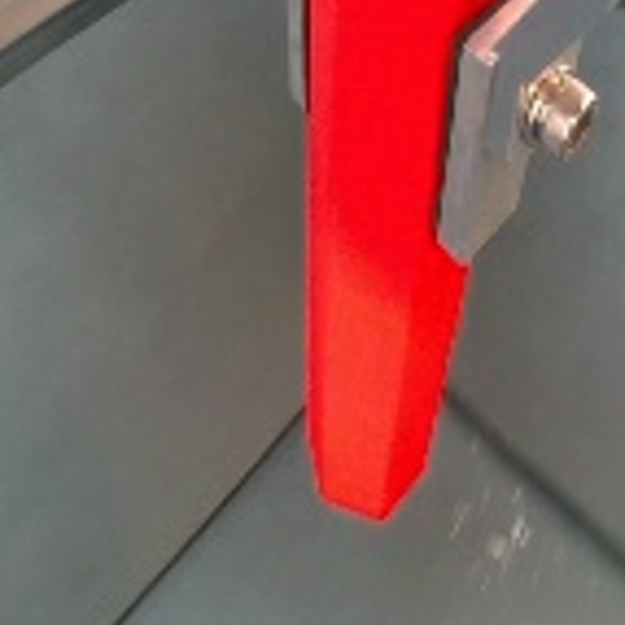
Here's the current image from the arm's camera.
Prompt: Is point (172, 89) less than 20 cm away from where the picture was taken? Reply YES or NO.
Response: NO.

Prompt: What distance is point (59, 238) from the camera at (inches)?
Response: 14.3 in.

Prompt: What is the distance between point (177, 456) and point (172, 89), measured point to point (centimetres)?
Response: 15.6 cm.

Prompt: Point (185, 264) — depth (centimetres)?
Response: 39.4 cm.

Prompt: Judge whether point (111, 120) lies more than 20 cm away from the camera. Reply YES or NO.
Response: YES.

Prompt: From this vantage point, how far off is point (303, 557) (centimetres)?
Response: 39.5 cm.

